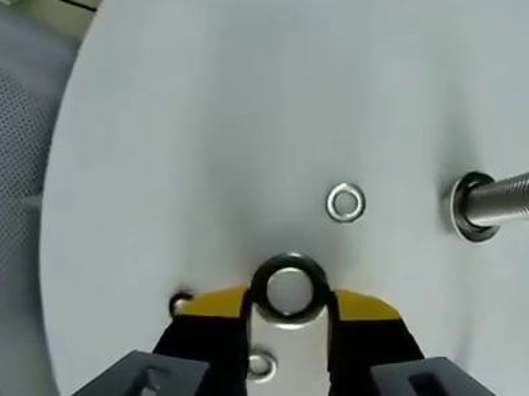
What width must the gripper clear to close on the small metal washer seen at <345, 189>, in m? Return JSON. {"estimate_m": 0.018}
How far from the camera would you say the small metal washer seen at <345, 189> is, in m? Return JSON. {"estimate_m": 0.132}
